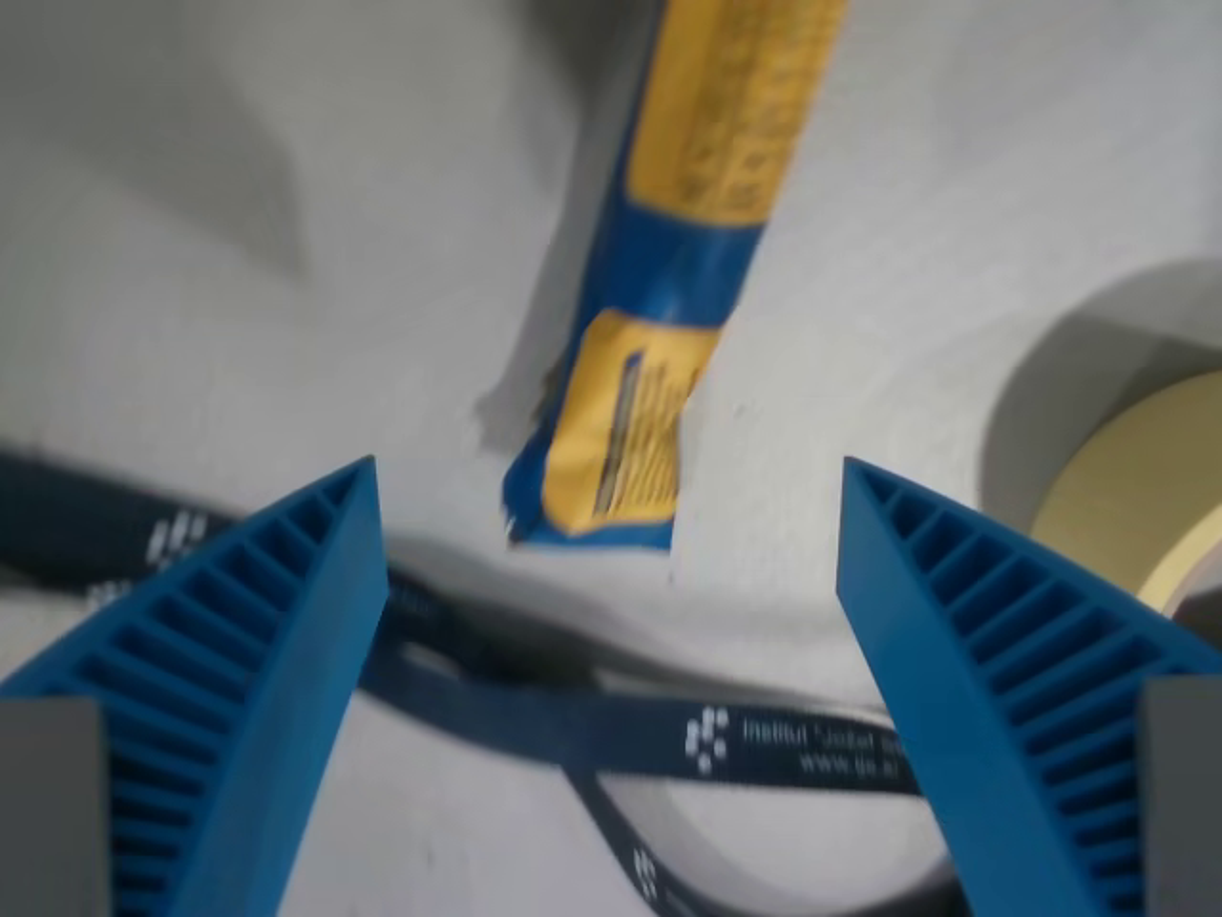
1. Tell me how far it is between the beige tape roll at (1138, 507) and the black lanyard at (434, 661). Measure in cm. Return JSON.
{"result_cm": 16.0}
